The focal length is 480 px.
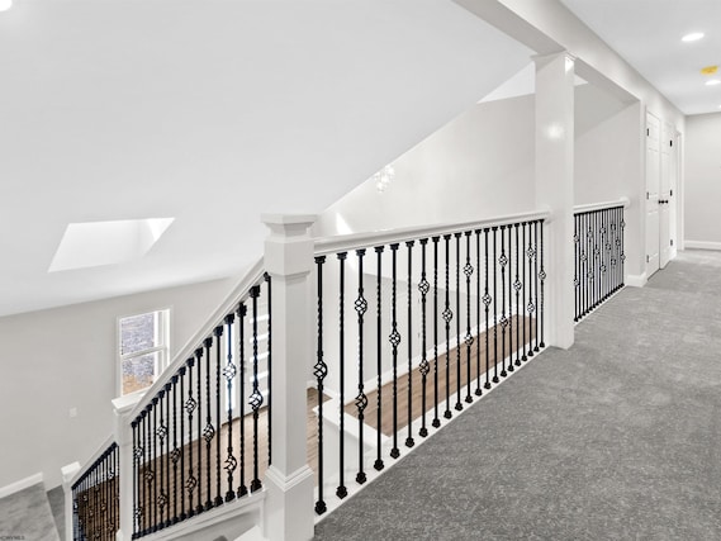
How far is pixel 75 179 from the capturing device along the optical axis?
3824mm

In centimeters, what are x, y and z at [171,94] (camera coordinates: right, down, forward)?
(-129, -121, 332)

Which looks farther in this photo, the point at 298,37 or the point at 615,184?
the point at 615,184

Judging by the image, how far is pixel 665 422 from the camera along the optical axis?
2257mm

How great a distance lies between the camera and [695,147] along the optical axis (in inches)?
317

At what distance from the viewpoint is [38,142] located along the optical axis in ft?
10.7

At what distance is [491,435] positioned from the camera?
2.18 meters

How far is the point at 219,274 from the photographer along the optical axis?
8.09m

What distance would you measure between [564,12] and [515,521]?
3.30m

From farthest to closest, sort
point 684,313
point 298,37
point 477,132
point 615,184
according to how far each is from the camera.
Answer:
point 477,132 → point 615,184 → point 684,313 → point 298,37

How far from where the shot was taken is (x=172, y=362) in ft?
7.37

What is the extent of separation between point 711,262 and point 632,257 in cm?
246

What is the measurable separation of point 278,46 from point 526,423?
2820 millimetres

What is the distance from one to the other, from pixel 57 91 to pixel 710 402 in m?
4.05

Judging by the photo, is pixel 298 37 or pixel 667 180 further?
pixel 667 180

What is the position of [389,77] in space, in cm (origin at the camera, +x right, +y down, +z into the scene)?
(25, -166, 413)

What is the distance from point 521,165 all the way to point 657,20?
2495 mm

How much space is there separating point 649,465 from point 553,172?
205 centimetres

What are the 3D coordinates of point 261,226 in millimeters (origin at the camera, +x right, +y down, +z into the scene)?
(-1343, -604, 6564)

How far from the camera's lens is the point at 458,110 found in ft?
17.1

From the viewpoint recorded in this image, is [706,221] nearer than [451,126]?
No

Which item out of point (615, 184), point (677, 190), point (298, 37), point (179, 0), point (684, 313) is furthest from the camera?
point (677, 190)

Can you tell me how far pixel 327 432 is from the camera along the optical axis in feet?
21.1
